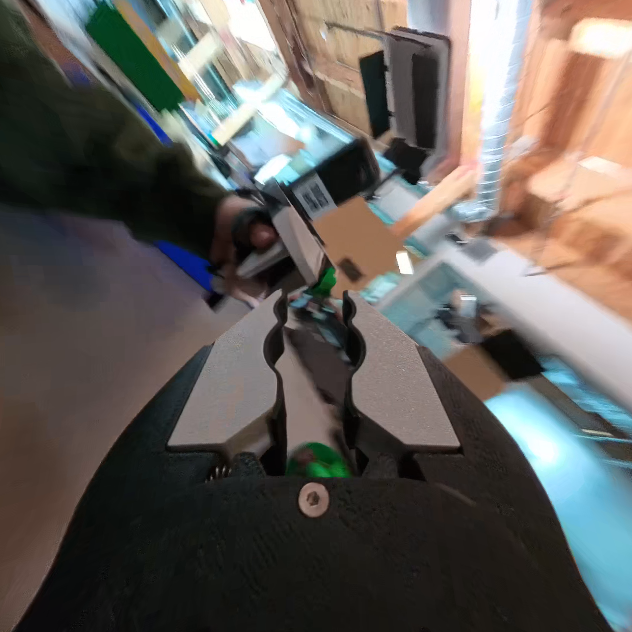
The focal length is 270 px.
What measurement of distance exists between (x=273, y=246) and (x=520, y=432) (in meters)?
4.115

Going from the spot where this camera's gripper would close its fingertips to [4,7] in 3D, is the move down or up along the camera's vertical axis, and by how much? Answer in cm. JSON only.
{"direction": "up", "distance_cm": 18.1}

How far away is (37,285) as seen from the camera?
19.9cm

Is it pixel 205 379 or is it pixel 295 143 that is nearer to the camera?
pixel 205 379

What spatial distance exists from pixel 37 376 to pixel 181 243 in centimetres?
14.9

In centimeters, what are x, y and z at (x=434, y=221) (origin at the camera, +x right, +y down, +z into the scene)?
(194.6, -155.1, 436.0)

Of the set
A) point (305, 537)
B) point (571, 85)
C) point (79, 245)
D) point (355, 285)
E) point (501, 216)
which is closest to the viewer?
point (305, 537)

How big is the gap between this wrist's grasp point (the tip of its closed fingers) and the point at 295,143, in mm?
1044

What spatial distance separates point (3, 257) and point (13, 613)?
211 mm

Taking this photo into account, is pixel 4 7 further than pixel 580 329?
No

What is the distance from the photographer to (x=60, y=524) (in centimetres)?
12.7

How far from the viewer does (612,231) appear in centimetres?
277.3

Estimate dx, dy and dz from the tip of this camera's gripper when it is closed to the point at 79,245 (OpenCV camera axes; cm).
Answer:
(-23.6, -5.7, 11.2)

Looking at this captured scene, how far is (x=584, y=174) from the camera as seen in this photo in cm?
247.8

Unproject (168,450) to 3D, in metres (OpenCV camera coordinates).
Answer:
(-0.035, 0.032, 0.062)

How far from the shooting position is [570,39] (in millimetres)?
1745

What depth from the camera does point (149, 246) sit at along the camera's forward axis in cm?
38.2

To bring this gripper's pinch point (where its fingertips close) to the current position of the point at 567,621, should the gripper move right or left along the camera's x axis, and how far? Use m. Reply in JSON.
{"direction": "right", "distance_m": 0.037}

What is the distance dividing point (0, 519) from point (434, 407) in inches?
7.22

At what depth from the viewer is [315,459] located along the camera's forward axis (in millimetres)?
244

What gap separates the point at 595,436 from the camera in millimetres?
3032

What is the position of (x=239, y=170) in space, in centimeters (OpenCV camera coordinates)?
(-26.0, -49.5, 90.1)

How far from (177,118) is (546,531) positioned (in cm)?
183.8

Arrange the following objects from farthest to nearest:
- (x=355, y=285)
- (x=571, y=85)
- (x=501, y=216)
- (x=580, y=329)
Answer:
(x=501, y=216)
(x=580, y=329)
(x=571, y=85)
(x=355, y=285)

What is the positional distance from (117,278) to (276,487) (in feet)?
1.017

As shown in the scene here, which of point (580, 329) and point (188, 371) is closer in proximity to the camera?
point (188, 371)

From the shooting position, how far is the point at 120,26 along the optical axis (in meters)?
0.747
